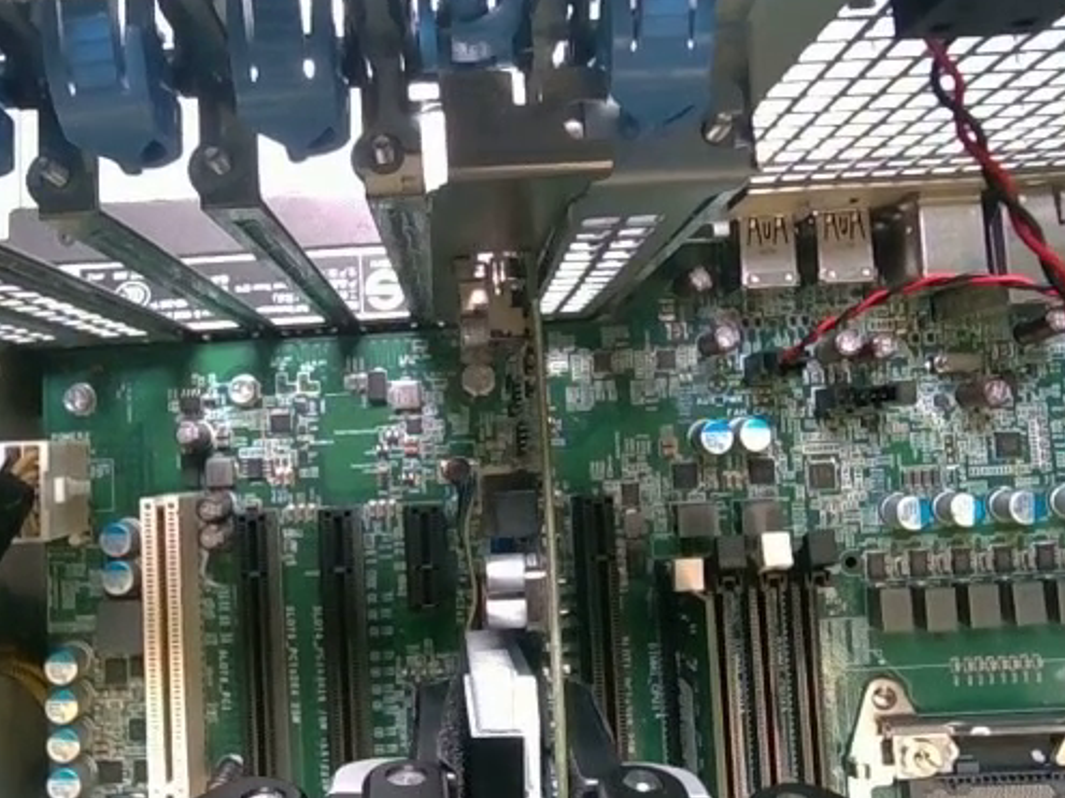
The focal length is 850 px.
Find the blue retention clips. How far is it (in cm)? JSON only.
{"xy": [278, 67], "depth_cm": 9.0}
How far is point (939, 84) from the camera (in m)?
0.10
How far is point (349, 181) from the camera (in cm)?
10.7
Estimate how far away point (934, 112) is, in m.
0.14
